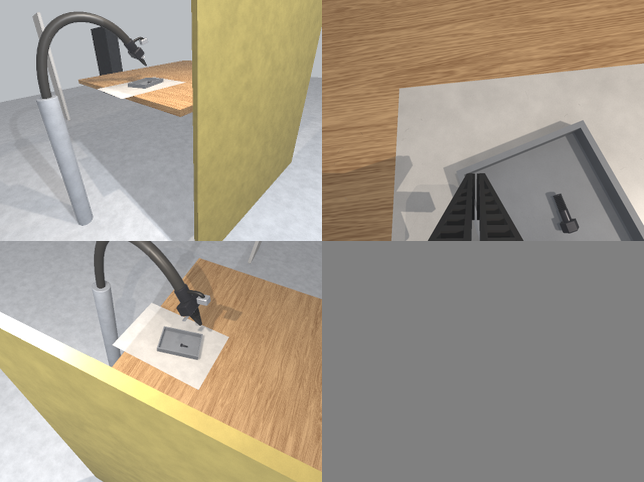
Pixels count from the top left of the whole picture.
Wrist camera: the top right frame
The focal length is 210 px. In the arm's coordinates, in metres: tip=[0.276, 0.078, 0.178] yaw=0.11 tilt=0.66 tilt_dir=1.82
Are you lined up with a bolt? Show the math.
Bolt: pixel (565, 216)
Going straight down, the gripper lands at: (486, 182)
Gap right in the picture ≈ 0.066 m
Gap up in the picture ≈ -0.027 m
Picture right, in the arm's axes = (cos(yaw), sin(yaw)) = (cos(0.11), sin(0.11)) = (0.994, 0.110)
Picture up, in the arm's axes = (-sin(yaw), cos(yaw)) = (-0.110, 0.994)
Move = gap right × picture right + gap up × picture up = 0.066 × (0.994, 0.110) + (-0.027) × (-0.110, 0.994) = (0.069, -0.020) m
New position = tip + move = (0.276, 0.078) + (0.069, -0.020) = (0.345, 0.058) m
Length of the move = √(0.069² + (-0.020)²) = 0.072 m
Lined up (within 0.02 m)? 0.072 ≥ 0.02, so no
